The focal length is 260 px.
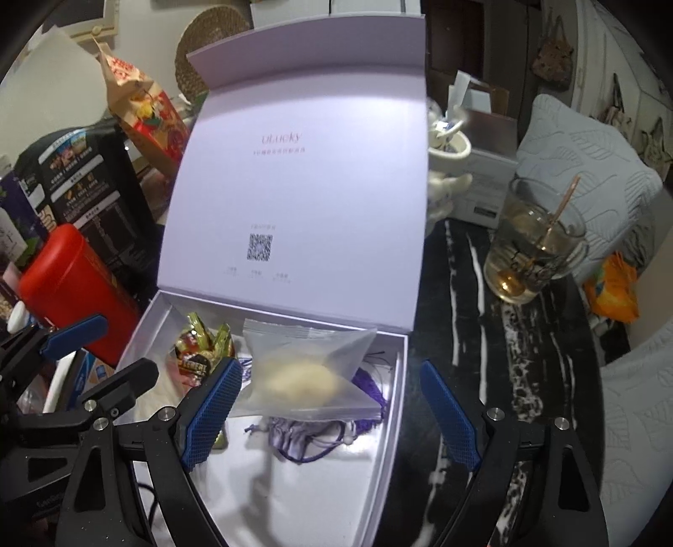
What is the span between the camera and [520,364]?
0.186m

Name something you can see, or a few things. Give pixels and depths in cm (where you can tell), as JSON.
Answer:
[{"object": "purple drawstring bag", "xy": [303, 438], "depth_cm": 15.5}, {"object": "spoon", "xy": [565, 198]}, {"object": "white gift box", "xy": [393, 421], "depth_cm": 13.5}, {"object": "box lid", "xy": [295, 202], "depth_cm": 17.3}, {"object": "frosted snack pouch", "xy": [307, 375], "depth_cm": 13.8}]

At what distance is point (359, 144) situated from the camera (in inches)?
6.43

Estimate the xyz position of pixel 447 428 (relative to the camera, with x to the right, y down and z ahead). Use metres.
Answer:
(0.043, 0.053, 0.080)

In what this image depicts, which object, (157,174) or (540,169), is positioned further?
(540,169)

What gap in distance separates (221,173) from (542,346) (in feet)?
1.117

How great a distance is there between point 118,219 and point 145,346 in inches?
5.90

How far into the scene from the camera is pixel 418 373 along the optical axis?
0.651 ft

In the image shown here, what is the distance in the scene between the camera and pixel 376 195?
0.161 meters

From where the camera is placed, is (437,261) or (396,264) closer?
(396,264)

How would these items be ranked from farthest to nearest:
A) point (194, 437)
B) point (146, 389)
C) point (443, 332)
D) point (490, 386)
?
point (443, 332) → point (490, 386) → point (146, 389) → point (194, 437)

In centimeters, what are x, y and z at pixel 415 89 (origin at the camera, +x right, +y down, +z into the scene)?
(6.7, -15.7, 15.4)

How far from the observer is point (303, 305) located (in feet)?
0.561

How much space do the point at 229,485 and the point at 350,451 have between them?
100mm

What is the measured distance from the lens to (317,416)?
129 mm

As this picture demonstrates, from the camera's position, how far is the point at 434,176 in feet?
0.645

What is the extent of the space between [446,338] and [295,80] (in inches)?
10.66

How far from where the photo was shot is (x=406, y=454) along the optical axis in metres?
0.158
